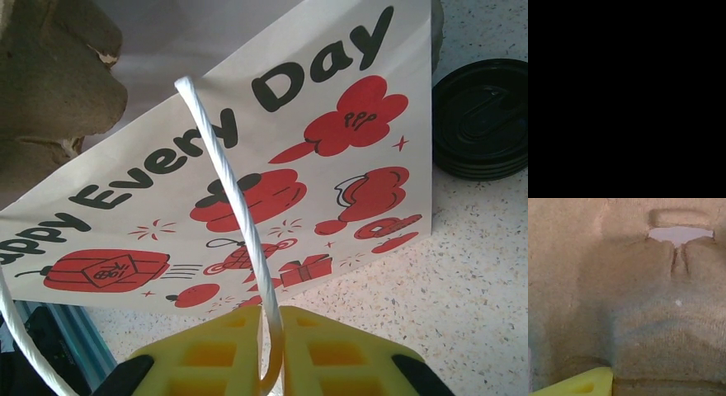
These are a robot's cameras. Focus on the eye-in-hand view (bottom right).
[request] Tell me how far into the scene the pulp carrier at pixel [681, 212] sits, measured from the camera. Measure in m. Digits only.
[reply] 0.118
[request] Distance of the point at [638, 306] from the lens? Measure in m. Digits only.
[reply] 0.088
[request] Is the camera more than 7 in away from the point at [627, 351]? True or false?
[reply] false
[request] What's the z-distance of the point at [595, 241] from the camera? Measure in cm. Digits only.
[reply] 11.4
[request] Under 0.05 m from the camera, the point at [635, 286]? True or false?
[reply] false
